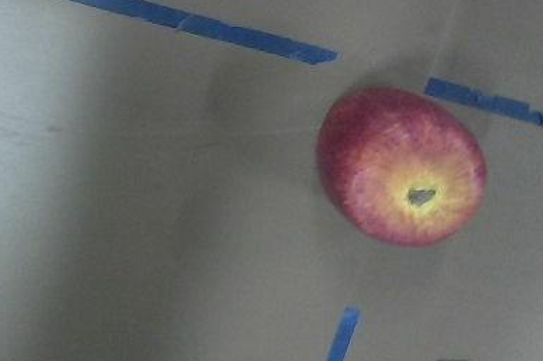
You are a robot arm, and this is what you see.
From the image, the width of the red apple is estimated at 0.084 m.
